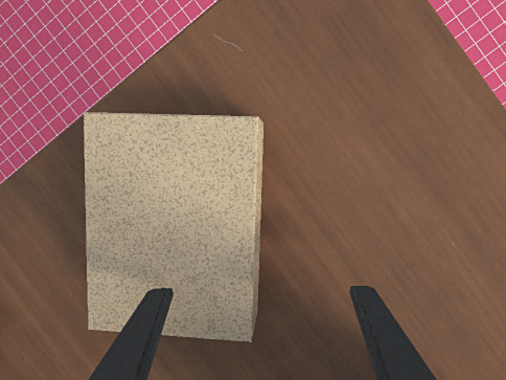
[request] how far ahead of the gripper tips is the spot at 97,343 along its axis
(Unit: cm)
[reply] 1.4 cm
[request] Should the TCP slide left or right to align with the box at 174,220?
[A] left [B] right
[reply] A
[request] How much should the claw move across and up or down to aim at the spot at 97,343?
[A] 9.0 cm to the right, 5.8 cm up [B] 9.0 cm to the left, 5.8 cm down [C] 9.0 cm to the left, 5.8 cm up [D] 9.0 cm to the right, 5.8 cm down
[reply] B
